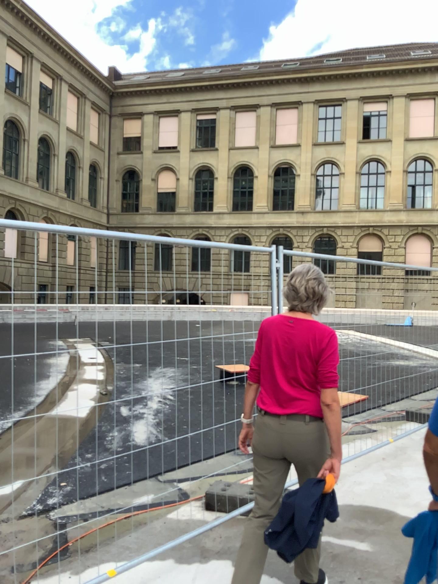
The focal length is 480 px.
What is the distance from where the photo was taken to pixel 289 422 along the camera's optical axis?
2322 mm

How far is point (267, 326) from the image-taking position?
2.44 metres

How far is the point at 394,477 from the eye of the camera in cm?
419

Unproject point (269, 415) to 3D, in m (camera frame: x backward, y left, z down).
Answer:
(-2.38, -0.24, 0.62)

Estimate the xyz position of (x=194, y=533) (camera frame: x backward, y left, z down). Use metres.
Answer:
(-3.22, 0.17, 1.63)

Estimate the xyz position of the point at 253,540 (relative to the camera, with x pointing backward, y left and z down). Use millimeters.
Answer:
(-2299, -159, 1193)

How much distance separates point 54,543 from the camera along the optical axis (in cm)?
310

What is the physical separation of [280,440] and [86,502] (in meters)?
2.14

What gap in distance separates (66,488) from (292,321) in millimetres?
2551

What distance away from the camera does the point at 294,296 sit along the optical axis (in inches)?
93.7

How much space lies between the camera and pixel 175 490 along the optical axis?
394 cm

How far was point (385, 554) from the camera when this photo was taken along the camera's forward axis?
3.00 metres

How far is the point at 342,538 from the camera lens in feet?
10.6

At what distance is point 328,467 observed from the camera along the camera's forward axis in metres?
2.26
